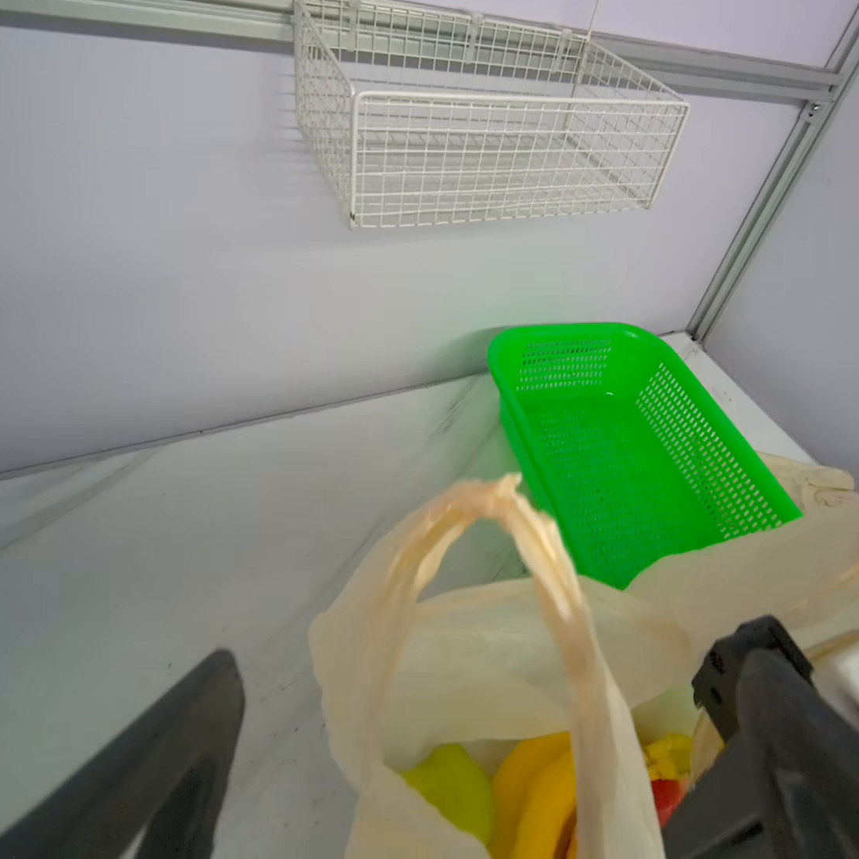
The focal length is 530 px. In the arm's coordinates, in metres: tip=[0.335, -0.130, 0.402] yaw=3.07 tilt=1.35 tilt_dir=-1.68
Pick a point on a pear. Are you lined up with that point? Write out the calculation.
Pear: pixel (449, 782)
Going straight down, the gripper lands: below the picture
Offset right in the picture ≈ 0.035 m
Offset up in the picture ≈ 0.076 m
Picture right, in the arm's axes = (cos(yaw), sin(yaw)) = (cos(3.07), sin(3.07)) = (-0.997, 0.072)
Picture up, in the arm's axes = (-sin(yaw), cos(yaw)) = (-0.072, -0.997)
Move = offset right × picture right + offset up × picture up = 0.035 × (-0.997, 0.072) + 0.076 × (-0.072, -0.997) = (-0.040, -0.073) m
Goal = tip + move = (0.335, -0.130) + (-0.040, -0.073) = (0.295, -0.203) m
Distance to move = √((-0.040)² + (-0.073)²) = 0.083 m
Lined up (within 0.02 m)? 0.083 ≥ 0.02, so no
